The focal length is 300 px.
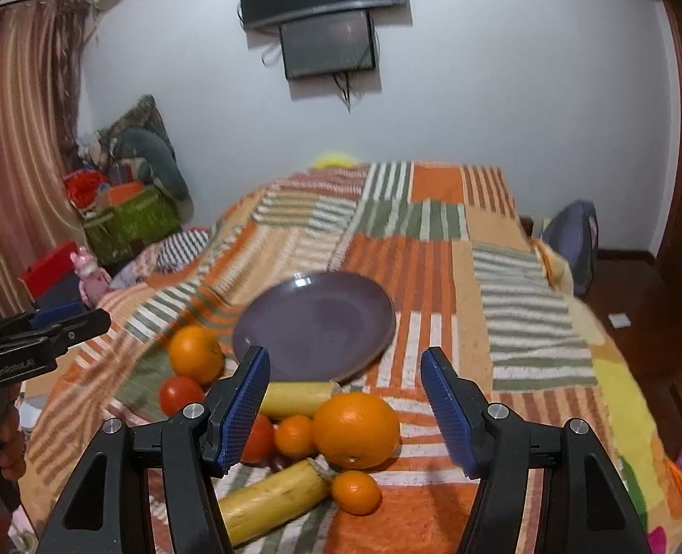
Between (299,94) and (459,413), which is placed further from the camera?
(299,94)

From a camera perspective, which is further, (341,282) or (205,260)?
(205,260)

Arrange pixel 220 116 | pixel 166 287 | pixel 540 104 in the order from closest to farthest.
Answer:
pixel 166 287 < pixel 540 104 < pixel 220 116

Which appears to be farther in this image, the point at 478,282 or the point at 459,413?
the point at 478,282

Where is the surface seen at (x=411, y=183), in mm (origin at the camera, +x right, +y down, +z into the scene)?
(152, -202, 607)

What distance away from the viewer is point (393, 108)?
1143mm

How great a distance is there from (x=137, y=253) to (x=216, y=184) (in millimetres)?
633

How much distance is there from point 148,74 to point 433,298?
73.52 inches

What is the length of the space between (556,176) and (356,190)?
48.12 inches

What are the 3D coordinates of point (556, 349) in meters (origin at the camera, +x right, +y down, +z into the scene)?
(0.230, 0.076, 0.246)

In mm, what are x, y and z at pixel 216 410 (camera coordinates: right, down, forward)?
(-36, 38, 73)

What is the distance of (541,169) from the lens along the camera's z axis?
1.141m

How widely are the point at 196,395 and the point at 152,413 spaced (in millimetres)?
72

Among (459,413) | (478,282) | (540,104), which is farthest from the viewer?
(540,104)

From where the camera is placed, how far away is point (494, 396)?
22.8cm

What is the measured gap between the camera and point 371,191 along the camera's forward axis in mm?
606

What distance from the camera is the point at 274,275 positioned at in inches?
18.37

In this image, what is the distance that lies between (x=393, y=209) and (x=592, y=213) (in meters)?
1.139

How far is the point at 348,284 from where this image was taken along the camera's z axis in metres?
0.387

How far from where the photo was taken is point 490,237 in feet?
1.535

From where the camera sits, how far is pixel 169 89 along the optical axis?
1.176 m

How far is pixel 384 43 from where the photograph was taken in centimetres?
97.2

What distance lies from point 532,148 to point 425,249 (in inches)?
45.59
